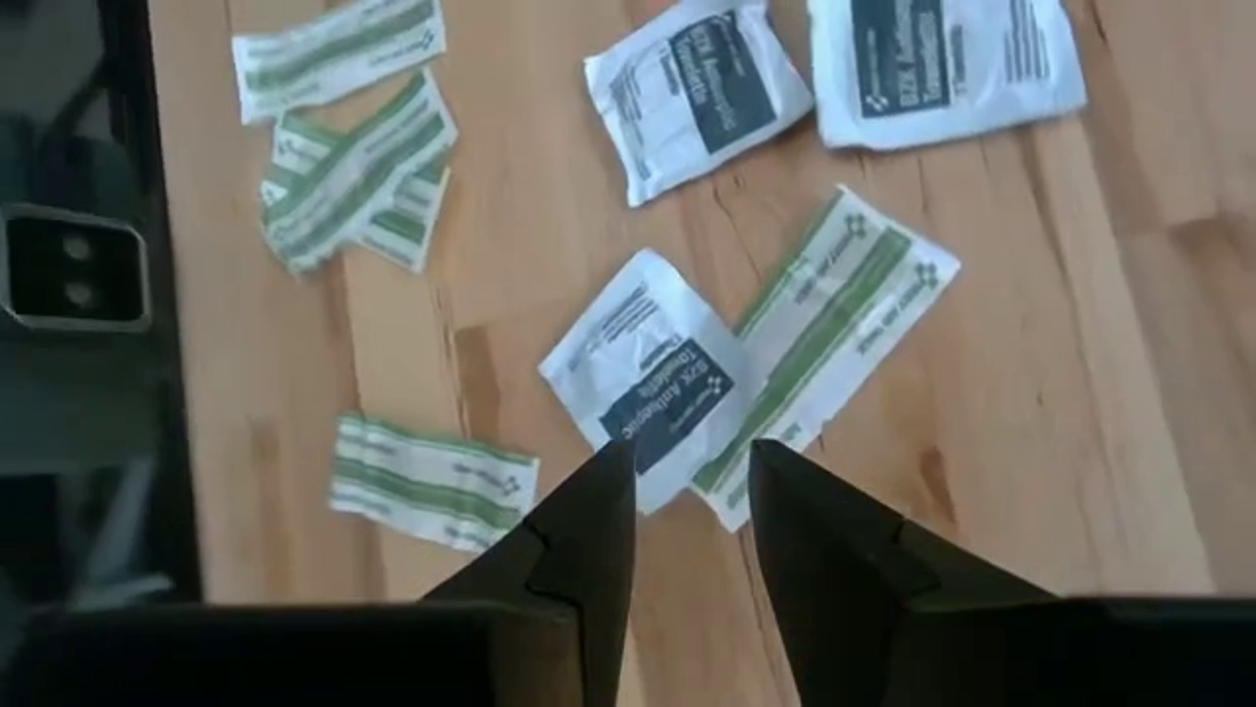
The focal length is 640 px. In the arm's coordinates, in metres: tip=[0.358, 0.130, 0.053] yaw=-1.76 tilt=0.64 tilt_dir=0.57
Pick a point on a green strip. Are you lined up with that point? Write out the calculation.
Green strip: at (825, 344)
Where the gripper would land if lowered vertically: (784, 446)
Offset right in the picture ≈ 0.011 m
Offset up in the picture ≈ 0.024 m
Picture right, in the arm's axes = (cos(yaw), sin(yaw)) = (cos(-1.76), sin(-1.76)) = (-0.188, -0.982)
Picture up, in the arm's axes = (-sin(yaw), cos(yaw)) = (0.982, -0.188)
Move = offset right × picture right + offset up × picture up = 0.011 × (-0.188, -0.982) + 0.024 × (0.982, -0.188) = (0.021, -0.015) m
Goal = tip + move = (0.358, 0.130) + (0.021, -0.015) = (0.379, 0.115) m
Length of the move = √(0.021² + (-0.015)²) = 0.026 m
Lined up (within 0.02 m)? 0.026 ≥ 0.02, so no
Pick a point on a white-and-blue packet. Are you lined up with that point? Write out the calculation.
White-and-blue packet: at (648, 383)
Where the gripper would land if lowered vertically: (784, 446)
Offset right in the picture ≈ -0.036 m
Offset up in the picture ≈ 0.016 m
Picture right, in the arm's axes = (cos(yaw), sin(yaw)) = (cos(-1.76), sin(-1.76)) = (-0.188, -0.982)
Picture up, in the arm's axes = (-sin(yaw), cos(yaw)) = (0.982, -0.188)
Move = offset right × picture right + offset up × picture up = -0.036 × (-0.188, -0.982) + 0.016 × (0.982, -0.188) = (0.022, 0.032) m
Goal = tip + move = (0.358, 0.130) + (0.022, 0.032) = (0.380, 0.162) m
Length of the move = √(0.022² + 0.032²) = 0.039 m
Lined up (within 0.02 m)? 0.039 ≥ 0.02, so no
